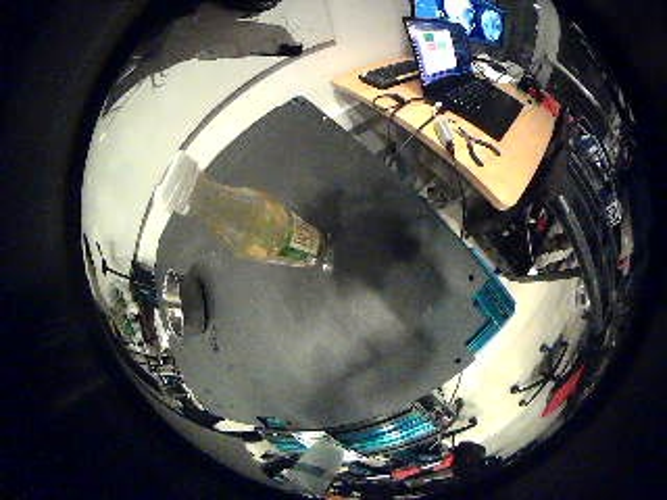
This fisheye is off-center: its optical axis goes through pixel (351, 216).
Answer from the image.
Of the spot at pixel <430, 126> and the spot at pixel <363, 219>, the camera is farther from the spot at pixel <430, 126>.
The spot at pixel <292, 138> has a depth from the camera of 38.5 cm.
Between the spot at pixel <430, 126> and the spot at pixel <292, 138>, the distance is 35.2 cm.
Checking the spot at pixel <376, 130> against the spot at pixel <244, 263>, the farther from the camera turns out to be the spot at pixel <376, 130>.
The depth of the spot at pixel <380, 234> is 24.5 cm.
